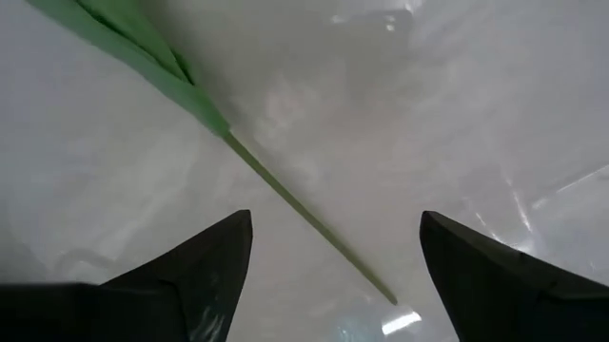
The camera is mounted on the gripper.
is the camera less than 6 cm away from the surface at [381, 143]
No
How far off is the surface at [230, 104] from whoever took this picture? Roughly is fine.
About 14 cm
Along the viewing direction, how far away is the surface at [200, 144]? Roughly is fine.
About 14 cm
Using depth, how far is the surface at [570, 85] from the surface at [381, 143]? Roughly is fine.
About 9 cm
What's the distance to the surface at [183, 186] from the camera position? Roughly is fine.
About 16 cm
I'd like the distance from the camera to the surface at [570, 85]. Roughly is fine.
About 14 cm
